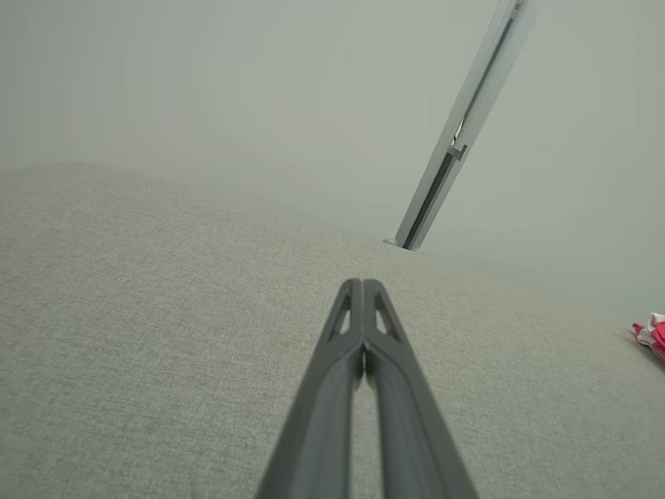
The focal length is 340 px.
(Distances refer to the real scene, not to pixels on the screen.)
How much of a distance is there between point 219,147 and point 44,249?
0.531 m

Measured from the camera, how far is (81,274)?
0.870 ft

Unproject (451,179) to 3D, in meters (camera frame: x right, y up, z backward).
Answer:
(0.275, 0.162, -0.756)

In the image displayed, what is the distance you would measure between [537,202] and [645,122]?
275mm

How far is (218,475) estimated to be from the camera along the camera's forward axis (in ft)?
0.568

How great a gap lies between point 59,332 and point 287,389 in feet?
0.475

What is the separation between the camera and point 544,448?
23.2 cm

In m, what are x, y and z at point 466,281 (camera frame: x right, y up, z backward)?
(0.187, -0.044, -0.451)

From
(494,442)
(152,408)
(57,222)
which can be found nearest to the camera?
(152,408)

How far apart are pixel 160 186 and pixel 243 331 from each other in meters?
0.279

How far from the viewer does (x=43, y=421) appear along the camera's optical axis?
0.577 feet

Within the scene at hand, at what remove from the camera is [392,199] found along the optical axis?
79.2 centimetres

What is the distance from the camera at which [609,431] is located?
262 mm

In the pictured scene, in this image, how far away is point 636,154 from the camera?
27.14 inches

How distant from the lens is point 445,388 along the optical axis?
25.7 centimetres

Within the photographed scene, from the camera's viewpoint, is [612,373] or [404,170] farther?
[404,170]

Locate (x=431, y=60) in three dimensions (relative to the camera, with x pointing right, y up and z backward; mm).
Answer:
(195, 372, -657)

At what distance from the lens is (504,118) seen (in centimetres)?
68.7

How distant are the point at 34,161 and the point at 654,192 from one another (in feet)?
4.711

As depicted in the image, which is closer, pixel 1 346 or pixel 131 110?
pixel 1 346

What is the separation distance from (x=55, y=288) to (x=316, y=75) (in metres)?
0.596

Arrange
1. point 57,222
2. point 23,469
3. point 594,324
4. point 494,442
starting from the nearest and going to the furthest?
point 23,469 → point 494,442 → point 57,222 → point 594,324
